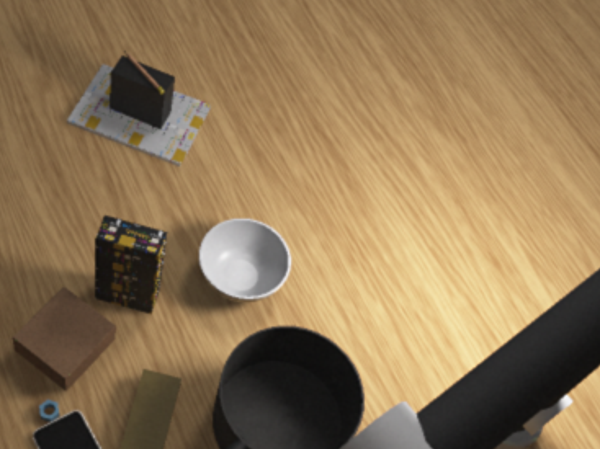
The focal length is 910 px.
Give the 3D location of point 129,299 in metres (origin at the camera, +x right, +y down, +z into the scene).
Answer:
(-0.256, 0.113, 1.353)

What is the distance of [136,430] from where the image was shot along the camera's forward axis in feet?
4.100

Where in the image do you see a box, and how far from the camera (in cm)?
(141,93), 149.9 cm

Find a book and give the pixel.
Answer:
(136, 131)

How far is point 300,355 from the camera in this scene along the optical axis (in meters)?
1.350

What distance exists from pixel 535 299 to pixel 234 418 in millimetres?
553

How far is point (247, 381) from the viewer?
1349 millimetres

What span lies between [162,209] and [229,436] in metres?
0.430

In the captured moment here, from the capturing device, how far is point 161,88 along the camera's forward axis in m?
1.473

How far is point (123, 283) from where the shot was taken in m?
1.314

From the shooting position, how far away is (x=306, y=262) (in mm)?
1484

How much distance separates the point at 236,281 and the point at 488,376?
0.751 m

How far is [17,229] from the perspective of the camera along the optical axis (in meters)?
1.411

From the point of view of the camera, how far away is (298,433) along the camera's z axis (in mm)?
1321

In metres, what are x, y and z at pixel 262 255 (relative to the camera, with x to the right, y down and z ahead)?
(-0.061, 0.050, 1.458)
